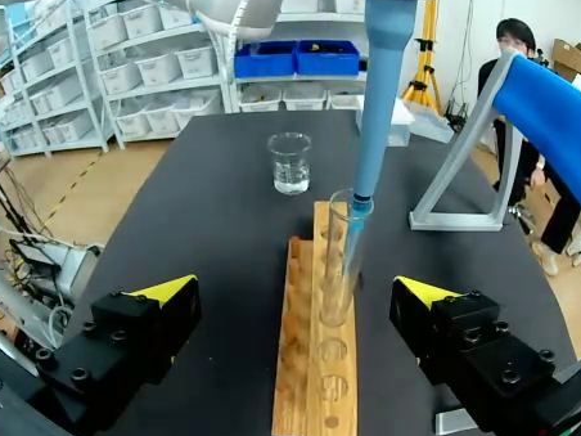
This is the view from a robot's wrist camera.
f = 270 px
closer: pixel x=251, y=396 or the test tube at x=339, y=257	the test tube at x=339, y=257
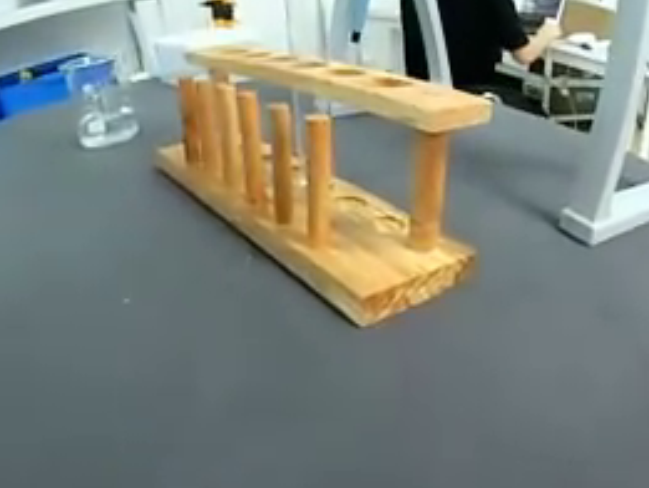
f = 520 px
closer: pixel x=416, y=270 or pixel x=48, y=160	pixel x=416, y=270
